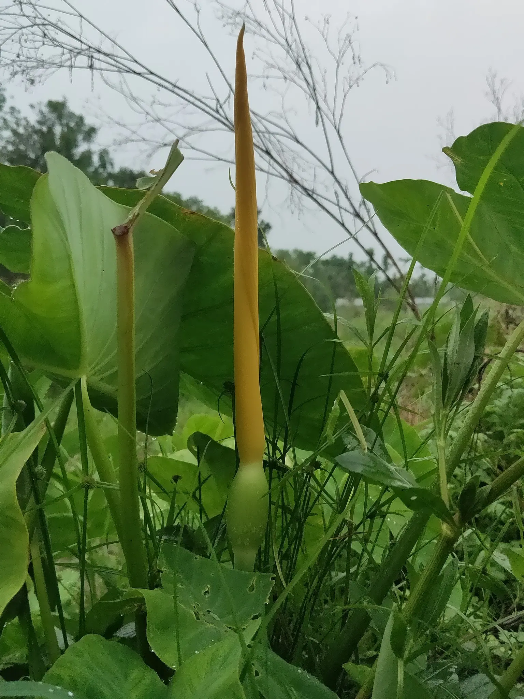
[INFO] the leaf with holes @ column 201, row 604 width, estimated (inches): 2.4
